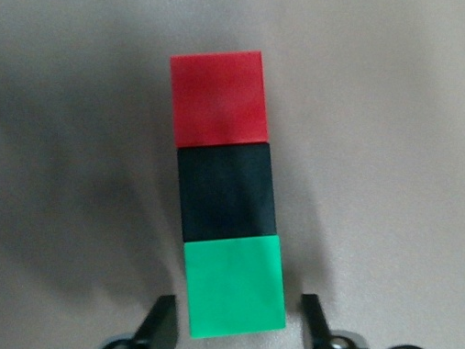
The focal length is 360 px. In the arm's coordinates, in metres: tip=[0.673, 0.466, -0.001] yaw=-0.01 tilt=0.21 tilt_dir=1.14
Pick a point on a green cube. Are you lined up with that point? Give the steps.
Green cube: pixel (234, 287)
Going straight down, the gripper lands at: (238, 310)
Offset right in the picture: about -0.002 m
Offset up in the picture: about 0.020 m
Picture right, in the arm's axes = (cos(yaw), sin(yaw)) = (cos(-0.01), sin(-0.01)) = (1.000, -0.010)
Picture up, in the arm's axes = (-sin(yaw), cos(yaw)) = (0.010, 1.000)
Move = offset right * picture right + offset up * picture up = -0.002 * (1.000, -0.010) + 0.020 * (0.010, 1.000) = (-0.002, 0.020) m
Target = tip + move = (0.673, 0.466) + (-0.002, 0.020) = (0.671, 0.486) m
Distance to move = sqrt((-0.002)^2 + 0.020^2) = 0.02010 m
Lined up (within 0.02 m)? 0.02010 >= 0.02, so no
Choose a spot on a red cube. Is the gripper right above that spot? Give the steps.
Red cube: pixel (218, 96)
Going straight down, the gripper lands at: (238, 310)
Offset right in the picture: about -0.008 m
Offset up in the picture: about 0.087 m
Picture right, in the arm's axes = (cos(yaw), sin(yaw)) = (cos(-0.01), sin(-0.01)) = (1.000, -0.010)
Picture up, in the arm's axes = (-sin(yaw), cos(yaw)) = (0.010, 1.000)
Move = offset right * picture right + offset up * picture up = -0.008 * (1.000, -0.010) + 0.087 * (0.010, 1.000) = (-0.007, 0.087) m
Target = tip + move = (0.673, 0.466) + (-0.007, 0.087) = (0.666, 0.553) m
Distance to move = sqrt((-0.007)^2 + 0.087^2) = 0.087 m
Lined up (within 0.02 m)? 0.087 >= 0.02, so no
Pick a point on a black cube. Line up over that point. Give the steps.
Black cube: pixel (226, 191)
Going straight down, the gripper lands at: (238, 310)
Offset right in the picture: about -0.005 m
Offset up in the picture: about 0.053 m
Picture right, in the arm's axes = (cos(yaw), sin(yaw)) = (cos(-0.01), sin(-0.01)) = (1.000, -0.010)
Picture up, in the arm's axes = (-sin(yaw), cos(yaw)) = (0.010, 1.000)
Move = offset right * picture right + offset up * picture up = -0.005 * (1.000, -0.010) + 0.053 * (0.010, 1.000) = (-0.004, 0.053) m
Target = tip + move = (0.673, 0.466) + (-0.004, 0.053) = (0.669, 0.519) m
Distance to move = sqrt((-0.004)^2 + 0.053^2) = 0.053 m
Already lined up (within 0.02 m)? 0.053 >= 0.02, so no
